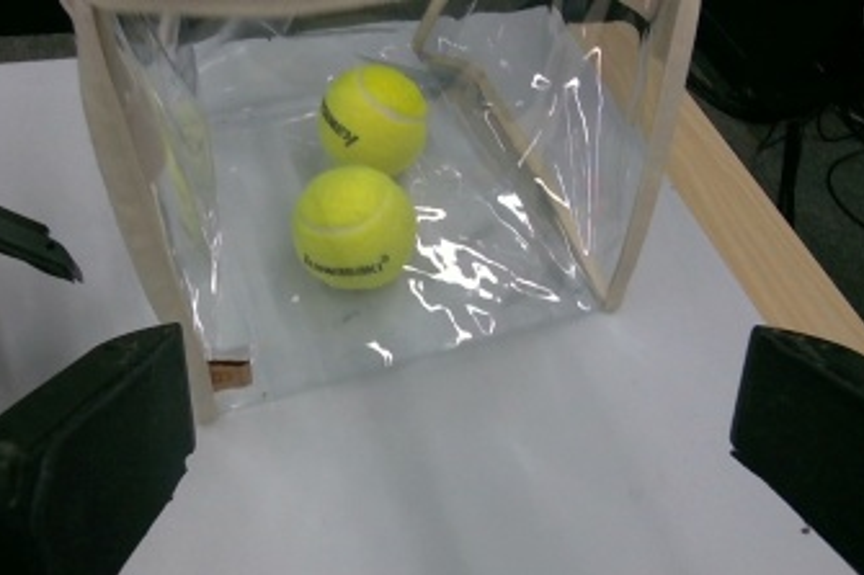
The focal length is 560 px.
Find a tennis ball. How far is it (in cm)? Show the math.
Position in the image: (352, 225)
Edge pixels: (292, 226), (416, 226)
Size in pixels = 416 - 292 = 124 px
Actual size ~ 6.4 cm
Depth = focal length * actual size / size in pixels = 560 * 6.4 / 124 = 28.9 cm
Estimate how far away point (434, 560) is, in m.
0.27
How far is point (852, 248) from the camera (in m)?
1.29
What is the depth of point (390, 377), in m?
0.30
